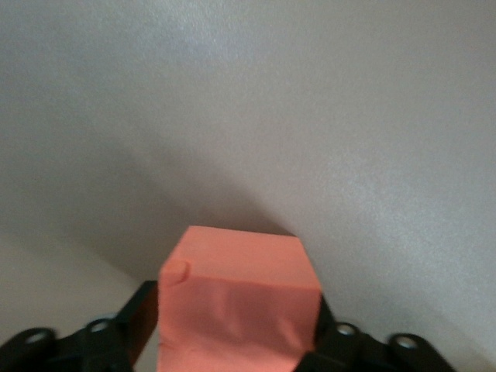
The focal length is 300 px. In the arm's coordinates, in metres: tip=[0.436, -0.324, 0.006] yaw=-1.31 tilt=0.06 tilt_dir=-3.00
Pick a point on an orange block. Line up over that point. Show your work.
Orange block: at (240, 291)
Where the gripper would land: (231, 302)
Error right in the picture: about 0.008 m
Error up in the picture: about 0.032 m
Picture right, in the arm's axes = (cos(yaw), sin(yaw)) = (cos(-1.31), sin(-1.31)) = (0.258, -0.966)
Picture up, in the arm's axes = (-sin(yaw), cos(yaw)) = (0.966, 0.258)
Move = error right * picture right + error up * picture up = 0.008 * (0.258, -0.966) + 0.032 * (0.966, 0.258) = (0.033, 0.001) m
New position = tip + move = (0.436, -0.324) + (0.033, 0.001) = (0.469, -0.323) m
Distance to move = sqrt(0.033^2 + 0.001^2) = 0.033 m
Lined up before the move (within 0.02 m)? 0.033 >= 0.02, so no
